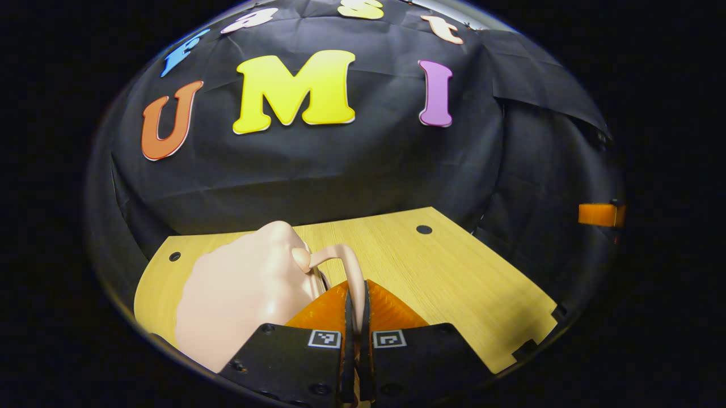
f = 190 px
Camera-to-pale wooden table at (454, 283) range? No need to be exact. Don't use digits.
Thirty-two centimetres.
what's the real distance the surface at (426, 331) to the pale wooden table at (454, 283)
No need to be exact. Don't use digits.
Thirty-three centimetres.
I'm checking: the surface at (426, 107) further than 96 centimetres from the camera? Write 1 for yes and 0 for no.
0
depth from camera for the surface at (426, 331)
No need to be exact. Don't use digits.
Six centimetres.
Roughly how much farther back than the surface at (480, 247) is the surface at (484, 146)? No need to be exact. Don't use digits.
Thirteen centimetres.
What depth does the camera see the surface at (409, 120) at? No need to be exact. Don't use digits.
Forty-five centimetres.
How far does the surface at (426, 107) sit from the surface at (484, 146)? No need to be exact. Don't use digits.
Thirty-one centimetres.
